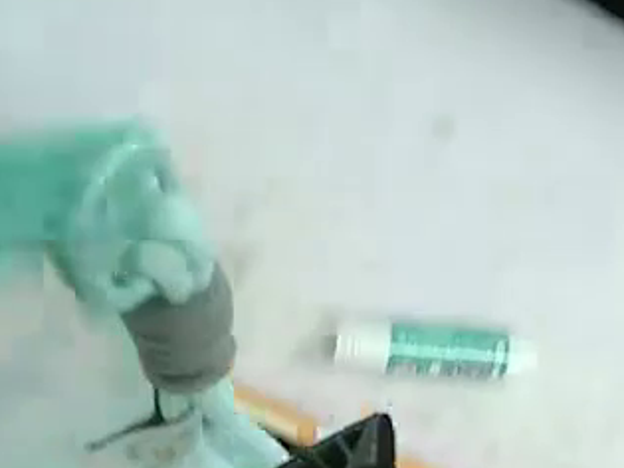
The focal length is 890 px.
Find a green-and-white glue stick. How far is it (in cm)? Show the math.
Pixel: (413, 348)
Endpoints: (433, 376), (436, 325)
Size in the image = √((436 − 433)² + (376 − 325)²) = 51 px
Real size ≈ 2.1 cm
Distance = focal length × real size / size in the image = 890 × 2.1 / 51 = 36.6 cm
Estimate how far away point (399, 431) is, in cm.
35.2
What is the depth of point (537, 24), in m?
0.466
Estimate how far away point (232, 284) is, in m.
0.364
